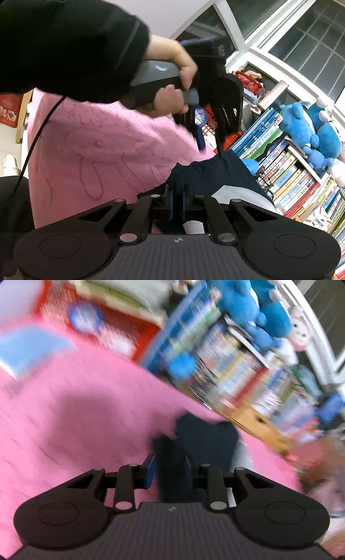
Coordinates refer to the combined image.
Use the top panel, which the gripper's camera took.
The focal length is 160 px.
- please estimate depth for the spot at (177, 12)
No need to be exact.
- The camera is 0.47 m from the spot at (177, 12).
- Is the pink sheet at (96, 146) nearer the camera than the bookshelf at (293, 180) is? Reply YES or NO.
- YES
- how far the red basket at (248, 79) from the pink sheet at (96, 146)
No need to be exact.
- The distance is about 0.66 m.
